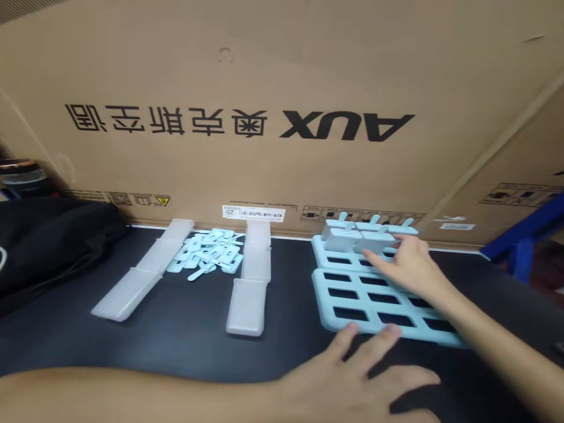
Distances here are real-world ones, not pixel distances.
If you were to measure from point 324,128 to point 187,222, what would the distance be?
15.10 inches

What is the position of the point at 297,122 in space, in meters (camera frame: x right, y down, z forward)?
(0.023, -0.190, 0.312)

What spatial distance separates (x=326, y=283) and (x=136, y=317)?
12.20 inches

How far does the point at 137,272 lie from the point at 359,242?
438mm

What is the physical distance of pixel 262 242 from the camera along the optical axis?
0.382 metres

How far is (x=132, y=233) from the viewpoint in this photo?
409 mm

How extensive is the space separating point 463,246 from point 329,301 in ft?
1.519

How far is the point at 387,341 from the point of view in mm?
225

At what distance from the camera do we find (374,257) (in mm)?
370

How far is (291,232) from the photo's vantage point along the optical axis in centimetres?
50.4

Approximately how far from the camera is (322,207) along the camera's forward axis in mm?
433

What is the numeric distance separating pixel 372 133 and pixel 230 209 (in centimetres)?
32.1

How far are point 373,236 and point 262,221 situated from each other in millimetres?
224

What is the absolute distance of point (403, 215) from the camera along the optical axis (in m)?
0.461

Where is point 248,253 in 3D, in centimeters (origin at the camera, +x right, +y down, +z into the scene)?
(-6.5, 10.9, 35.6)

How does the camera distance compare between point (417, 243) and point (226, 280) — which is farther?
point (417, 243)

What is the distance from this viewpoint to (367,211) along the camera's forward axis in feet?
1.463

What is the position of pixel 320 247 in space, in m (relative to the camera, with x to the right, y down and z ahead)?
(0.081, 0.107, 0.436)

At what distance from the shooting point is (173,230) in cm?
39.3
